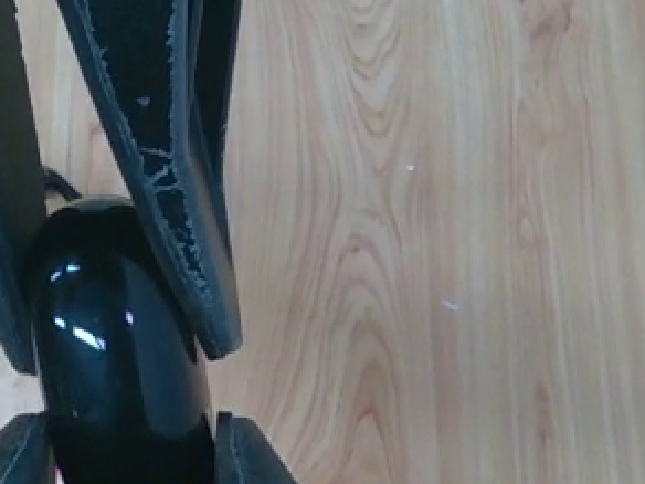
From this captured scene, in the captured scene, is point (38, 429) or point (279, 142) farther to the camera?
point (279, 142)

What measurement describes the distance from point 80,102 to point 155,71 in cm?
33.7

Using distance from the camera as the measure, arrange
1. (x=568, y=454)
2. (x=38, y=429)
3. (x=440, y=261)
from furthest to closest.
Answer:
1. (x=440, y=261)
2. (x=568, y=454)
3. (x=38, y=429)

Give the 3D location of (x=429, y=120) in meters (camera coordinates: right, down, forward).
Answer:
(0.045, -0.053, 0.442)

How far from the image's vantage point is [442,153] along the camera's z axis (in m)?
0.44

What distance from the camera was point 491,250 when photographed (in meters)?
0.42

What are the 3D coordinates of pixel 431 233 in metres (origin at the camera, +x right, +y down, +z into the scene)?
(0.045, -0.003, 0.420)

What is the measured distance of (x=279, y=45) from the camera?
45.2cm

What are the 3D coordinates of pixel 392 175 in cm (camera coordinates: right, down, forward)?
(2.8, -2.8, 43.0)

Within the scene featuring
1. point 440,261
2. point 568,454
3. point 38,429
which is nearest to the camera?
point 38,429

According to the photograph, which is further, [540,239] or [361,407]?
[540,239]

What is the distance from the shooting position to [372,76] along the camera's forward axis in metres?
0.45

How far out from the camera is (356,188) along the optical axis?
426 mm

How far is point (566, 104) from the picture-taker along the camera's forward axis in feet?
1.47

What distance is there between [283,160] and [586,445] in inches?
6.79

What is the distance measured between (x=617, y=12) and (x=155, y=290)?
15.20 inches

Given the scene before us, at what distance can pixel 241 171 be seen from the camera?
0.43m

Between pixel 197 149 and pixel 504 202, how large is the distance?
1.035 ft

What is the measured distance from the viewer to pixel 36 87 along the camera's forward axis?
0.44 meters

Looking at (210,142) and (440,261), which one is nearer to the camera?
(210,142)

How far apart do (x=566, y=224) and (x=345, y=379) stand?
0.381 feet

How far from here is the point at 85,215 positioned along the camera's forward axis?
13.6 cm

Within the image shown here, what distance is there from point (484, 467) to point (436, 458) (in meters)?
0.02
